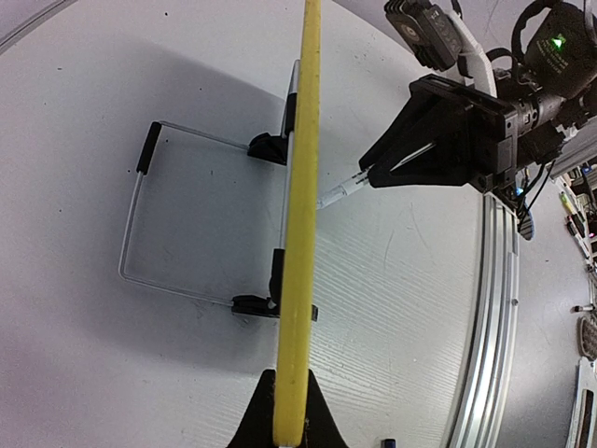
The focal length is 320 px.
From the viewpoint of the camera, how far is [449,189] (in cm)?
43.1

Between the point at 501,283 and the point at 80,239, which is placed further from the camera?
the point at 501,283

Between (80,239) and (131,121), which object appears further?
(131,121)

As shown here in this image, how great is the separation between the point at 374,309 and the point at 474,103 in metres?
0.217

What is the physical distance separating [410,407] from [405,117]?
0.948 feet

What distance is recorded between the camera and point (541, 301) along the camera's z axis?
0.424m

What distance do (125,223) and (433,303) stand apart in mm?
339

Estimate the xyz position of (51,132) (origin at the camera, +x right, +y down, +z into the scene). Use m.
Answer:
(-0.236, -0.085, 0.244)

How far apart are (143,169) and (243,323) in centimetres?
16.3

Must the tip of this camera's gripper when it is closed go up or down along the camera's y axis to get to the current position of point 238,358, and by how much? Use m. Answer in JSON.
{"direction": "down", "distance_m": 0.065}

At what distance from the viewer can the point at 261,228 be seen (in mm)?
295

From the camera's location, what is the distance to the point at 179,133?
0.978ft

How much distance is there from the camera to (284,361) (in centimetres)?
5.1

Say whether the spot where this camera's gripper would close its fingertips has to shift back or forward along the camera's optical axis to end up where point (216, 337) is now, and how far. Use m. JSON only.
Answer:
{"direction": "forward", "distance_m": 0.150}

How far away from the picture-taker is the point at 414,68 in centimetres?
53.5

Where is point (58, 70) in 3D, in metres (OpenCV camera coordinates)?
(-0.264, -0.168, 0.267)

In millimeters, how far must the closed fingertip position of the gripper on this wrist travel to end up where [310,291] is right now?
55

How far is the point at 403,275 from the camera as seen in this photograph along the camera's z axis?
13.38 inches

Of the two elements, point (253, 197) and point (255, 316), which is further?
point (253, 197)

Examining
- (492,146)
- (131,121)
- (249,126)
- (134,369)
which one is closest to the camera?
(492,146)

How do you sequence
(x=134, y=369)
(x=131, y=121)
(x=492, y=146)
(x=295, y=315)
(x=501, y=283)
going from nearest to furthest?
(x=295, y=315)
(x=492, y=146)
(x=134, y=369)
(x=131, y=121)
(x=501, y=283)

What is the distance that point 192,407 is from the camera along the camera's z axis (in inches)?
8.46

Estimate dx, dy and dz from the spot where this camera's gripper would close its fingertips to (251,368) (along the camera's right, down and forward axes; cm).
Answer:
(-3.3, 7.3, 15.1)

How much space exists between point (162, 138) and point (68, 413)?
262 mm

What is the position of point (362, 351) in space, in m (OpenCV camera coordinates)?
(0.070, 0.130, 0.288)

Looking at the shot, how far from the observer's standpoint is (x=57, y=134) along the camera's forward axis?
24.6cm

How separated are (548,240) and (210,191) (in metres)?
0.654
